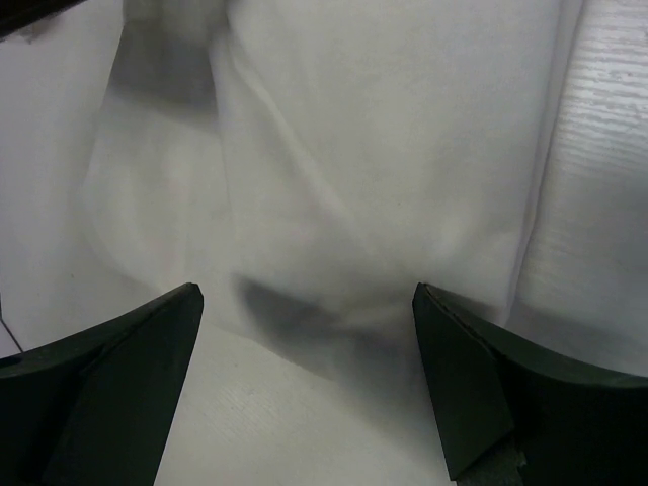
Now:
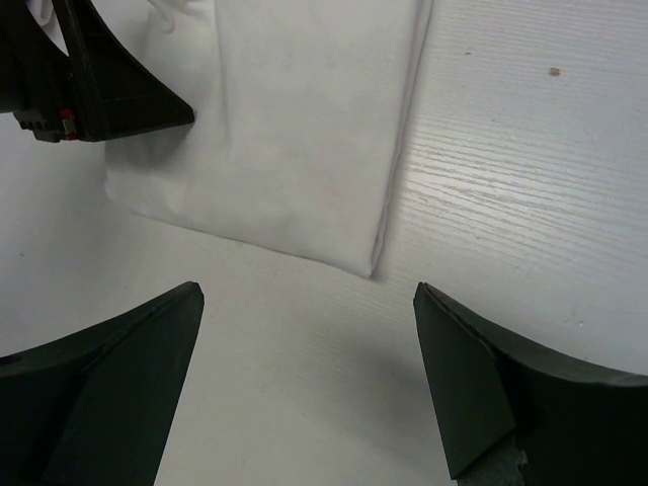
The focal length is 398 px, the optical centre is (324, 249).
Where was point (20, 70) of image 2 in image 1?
out of view
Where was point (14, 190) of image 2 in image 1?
[58, 204]
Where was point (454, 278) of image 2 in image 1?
out of view
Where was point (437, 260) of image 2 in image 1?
hidden
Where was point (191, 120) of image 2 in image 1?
moved
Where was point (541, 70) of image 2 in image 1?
out of view
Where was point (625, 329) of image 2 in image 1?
out of view
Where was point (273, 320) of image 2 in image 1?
[312, 444]
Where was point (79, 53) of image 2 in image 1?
moved
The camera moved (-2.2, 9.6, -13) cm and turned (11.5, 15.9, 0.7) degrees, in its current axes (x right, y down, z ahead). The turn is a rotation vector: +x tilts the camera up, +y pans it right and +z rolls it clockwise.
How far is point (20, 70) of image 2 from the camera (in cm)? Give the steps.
In image 1: out of view, so can't triangulate
Depth by eye ≈ 24.1 cm
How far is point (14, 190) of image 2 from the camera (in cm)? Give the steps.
In image 1: (58, 204)
Lens distortion: small
Corrected for the turn = (58, 204) rotated by (-11.5, -15.9, -0.7) degrees = (-144, 288)
Parallax in x = -144 - 14 = -158 px
Pixels from centre = -144 - 324 = -468 px
Depth = (focal length · move right - pixels from centre · move ahead) / parallax = (398 · (-2.2) - (-468) · (-13)) / (-158) = (-875.6 - 6084) / (-158) = -6959.6 / (-158) = 44.0 cm
